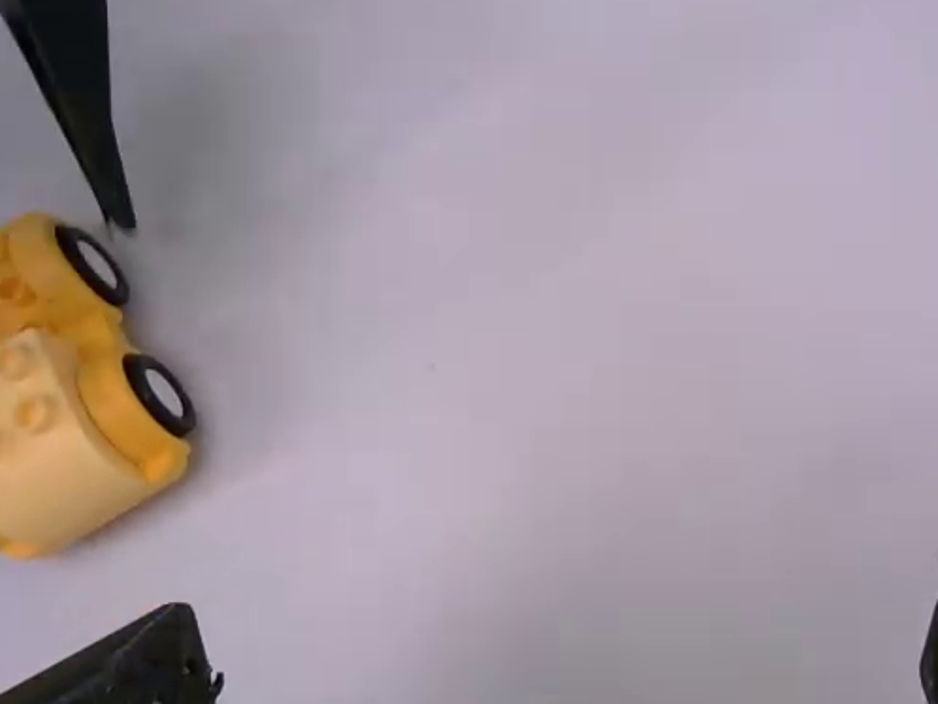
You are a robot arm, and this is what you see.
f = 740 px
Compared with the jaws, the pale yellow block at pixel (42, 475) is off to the left.
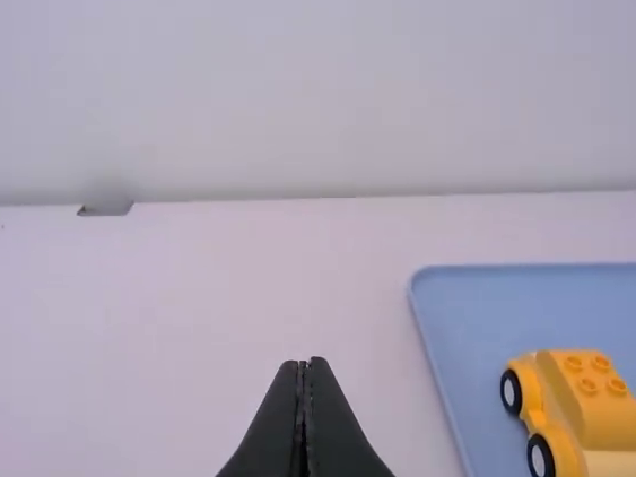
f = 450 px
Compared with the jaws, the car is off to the right.
